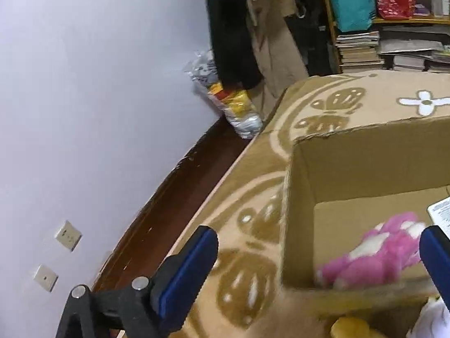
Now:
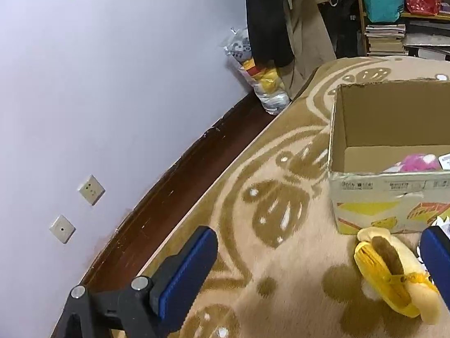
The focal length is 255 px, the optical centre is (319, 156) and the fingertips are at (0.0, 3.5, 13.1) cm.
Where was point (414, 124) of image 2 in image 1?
[395, 172]
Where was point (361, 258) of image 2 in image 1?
out of view
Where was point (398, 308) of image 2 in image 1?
out of view
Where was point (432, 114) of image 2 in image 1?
[417, 159]
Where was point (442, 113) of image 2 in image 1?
[429, 156]
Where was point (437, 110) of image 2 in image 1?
[424, 153]
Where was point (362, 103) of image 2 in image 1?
[328, 155]
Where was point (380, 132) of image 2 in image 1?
[354, 184]
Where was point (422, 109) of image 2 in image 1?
[405, 154]
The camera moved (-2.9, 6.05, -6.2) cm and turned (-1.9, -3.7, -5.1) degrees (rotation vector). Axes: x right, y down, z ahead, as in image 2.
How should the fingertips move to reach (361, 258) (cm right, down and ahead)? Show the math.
Match in image 1: out of view, so can't triangulate
Depth by eye ≈ 19.9 cm
Right of the camera ≈ 3.5 cm
Down from the camera ≈ 8.5 cm
From the fingertips = (right, down, depth) − fingertips = (3.5, 8.5, 19.9) − (0.0, 3.5, 13.1) = (3.5, 5.0, 6.8) cm
Between the fingers? no
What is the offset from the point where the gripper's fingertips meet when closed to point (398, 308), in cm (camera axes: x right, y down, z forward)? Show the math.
Match in image 1: out of view, so can't triangulate
Depth by eye ≈ 16.7 cm
Right of the camera ≈ 6.2 cm
Down from the camera ≈ 11.8 cm
From the fingertips = (right, down, depth) − fingertips = (6.2, 11.8, 16.7) − (0.0, 3.5, 13.1) = (6.2, 8.3, 3.6) cm
Between the fingers? no
